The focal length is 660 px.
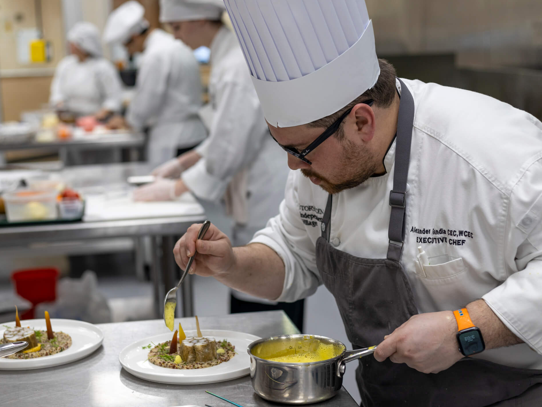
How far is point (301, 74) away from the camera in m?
1.25

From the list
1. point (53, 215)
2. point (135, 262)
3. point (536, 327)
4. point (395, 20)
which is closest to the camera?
point (536, 327)

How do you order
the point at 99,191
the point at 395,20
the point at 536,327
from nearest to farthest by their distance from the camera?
the point at 536,327
the point at 99,191
the point at 395,20

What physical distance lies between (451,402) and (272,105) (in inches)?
26.7

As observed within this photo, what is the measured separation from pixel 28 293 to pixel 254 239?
1925 millimetres

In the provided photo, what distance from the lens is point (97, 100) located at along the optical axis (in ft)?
21.6

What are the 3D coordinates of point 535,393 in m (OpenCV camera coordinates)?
(0.51, 0.37, 1.29)

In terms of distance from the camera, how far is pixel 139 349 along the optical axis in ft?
4.57

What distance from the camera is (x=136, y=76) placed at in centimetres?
689

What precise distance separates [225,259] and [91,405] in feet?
1.50

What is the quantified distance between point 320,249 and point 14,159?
7443 millimetres

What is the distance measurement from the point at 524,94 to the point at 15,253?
3.48 metres

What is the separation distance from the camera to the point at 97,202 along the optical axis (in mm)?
2875

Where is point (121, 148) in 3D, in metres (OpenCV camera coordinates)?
(-1.30, -0.48, 5.66)

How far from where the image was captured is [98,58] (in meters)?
6.64

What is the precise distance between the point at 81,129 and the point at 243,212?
3146 millimetres

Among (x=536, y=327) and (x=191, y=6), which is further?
(x=191, y=6)

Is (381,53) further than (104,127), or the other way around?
(104,127)

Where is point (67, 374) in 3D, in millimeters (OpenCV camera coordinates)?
(-407, 343, 1293)

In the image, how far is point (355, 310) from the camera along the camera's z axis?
138 centimetres

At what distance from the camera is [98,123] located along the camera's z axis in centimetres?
599

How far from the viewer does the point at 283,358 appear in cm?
127

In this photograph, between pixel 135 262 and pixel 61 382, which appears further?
pixel 135 262
